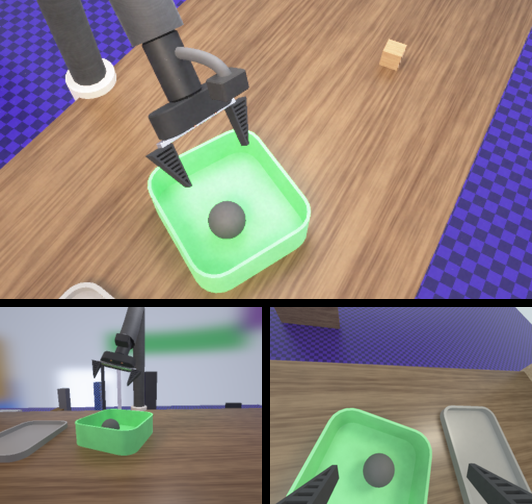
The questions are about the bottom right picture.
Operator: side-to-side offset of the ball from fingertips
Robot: Left by 2.6 cm
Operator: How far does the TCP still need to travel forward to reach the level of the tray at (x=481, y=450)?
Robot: Around 20.8 cm
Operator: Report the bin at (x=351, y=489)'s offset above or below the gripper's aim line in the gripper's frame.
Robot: Down by 12.3 cm
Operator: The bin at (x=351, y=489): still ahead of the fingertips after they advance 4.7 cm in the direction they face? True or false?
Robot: True
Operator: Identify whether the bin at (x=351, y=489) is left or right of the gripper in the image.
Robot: Left
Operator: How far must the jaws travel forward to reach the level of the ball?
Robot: Around 8.7 cm
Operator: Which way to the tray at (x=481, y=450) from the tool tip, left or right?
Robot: Right
